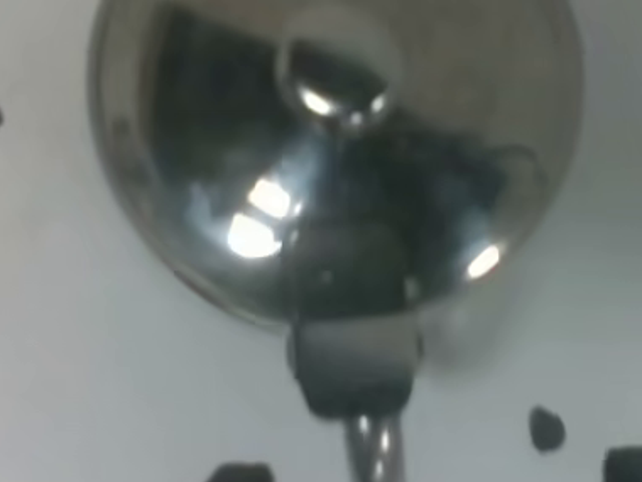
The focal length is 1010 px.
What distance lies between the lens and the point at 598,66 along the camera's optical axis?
0.239 meters

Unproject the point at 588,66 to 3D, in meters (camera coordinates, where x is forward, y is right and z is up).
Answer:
(0.239, 0.064, 0.041)

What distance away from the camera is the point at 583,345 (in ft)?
0.779

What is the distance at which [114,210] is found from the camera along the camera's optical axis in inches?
9.32

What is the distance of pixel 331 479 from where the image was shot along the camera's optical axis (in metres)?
0.236

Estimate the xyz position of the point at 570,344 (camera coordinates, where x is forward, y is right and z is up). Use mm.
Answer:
(237, 59, -24)

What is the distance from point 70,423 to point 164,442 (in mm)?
22

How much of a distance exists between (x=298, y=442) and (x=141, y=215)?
6.3 centimetres

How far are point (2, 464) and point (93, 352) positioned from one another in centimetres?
3.2

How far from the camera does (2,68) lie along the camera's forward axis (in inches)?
9.32

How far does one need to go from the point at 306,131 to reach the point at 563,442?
0.096 m

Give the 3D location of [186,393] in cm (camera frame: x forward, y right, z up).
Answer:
(23.6, -3.1, -3.5)

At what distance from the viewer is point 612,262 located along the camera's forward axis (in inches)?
9.37

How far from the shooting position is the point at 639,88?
0.239 m

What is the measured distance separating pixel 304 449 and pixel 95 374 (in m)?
0.051

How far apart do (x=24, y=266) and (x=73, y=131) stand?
0.033 m

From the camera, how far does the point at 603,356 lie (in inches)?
9.35

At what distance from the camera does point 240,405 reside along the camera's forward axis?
0.775 ft
